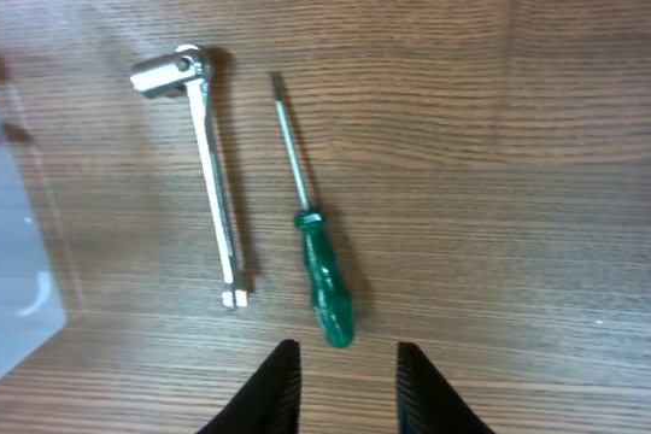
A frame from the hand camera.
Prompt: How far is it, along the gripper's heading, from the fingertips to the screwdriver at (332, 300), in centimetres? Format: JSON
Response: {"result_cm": 8.4}

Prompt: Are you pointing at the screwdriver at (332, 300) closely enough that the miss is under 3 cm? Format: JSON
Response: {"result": false}

